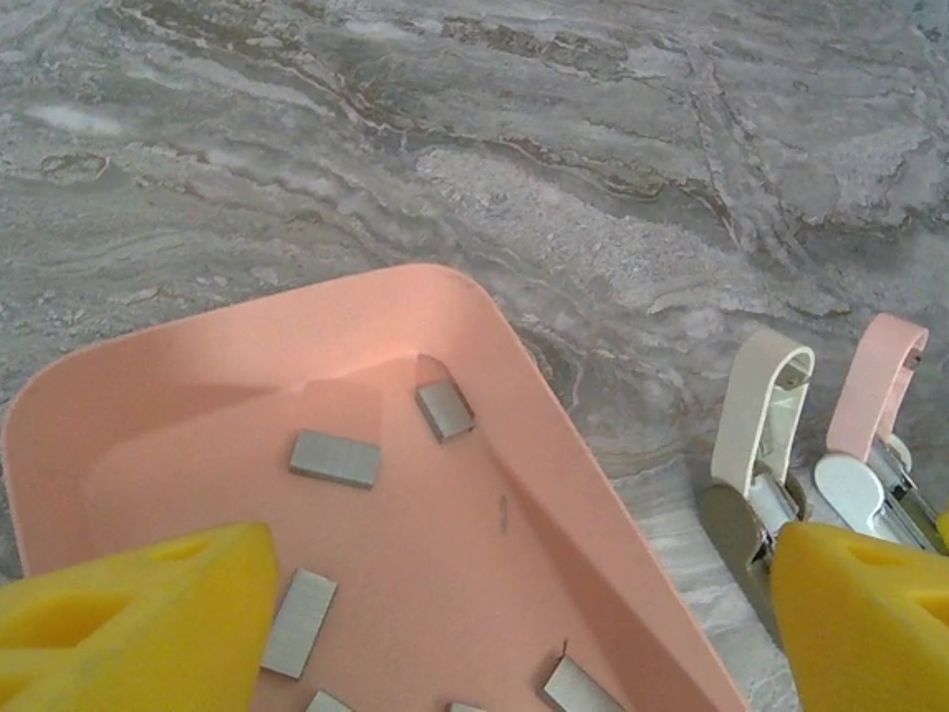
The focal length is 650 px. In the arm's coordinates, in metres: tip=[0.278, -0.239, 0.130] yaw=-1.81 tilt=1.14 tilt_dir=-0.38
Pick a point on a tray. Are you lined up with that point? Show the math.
Tray: pixel (494, 555)
Where the gripper would land, going straight down: (401, 687)
Offset right in the picture ≈ 0.025 m
Offset up in the picture ≈ 0.038 m
Picture right, in the arm's axes = (cos(yaw), sin(yaw)) = (cos(-1.81), sin(-1.81)) = (-0.237, -0.972)
Picture up, in the arm's axes = (-sin(yaw), cos(yaw)) = (0.972, -0.237)
Move = offset right × picture right + offset up × picture up = 0.025 × (-0.237, -0.972) + 0.038 × (0.972, -0.237) = (0.031, -0.033) m
Target = tip + move = (0.278, -0.239) + (0.031, -0.033) = (0.309, -0.272) m
Distance to move = √(0.031² + (-0.033)²) = 0.045 m
Lined up (within 0.02 m)? 0.045 ≥ 0.02, so no
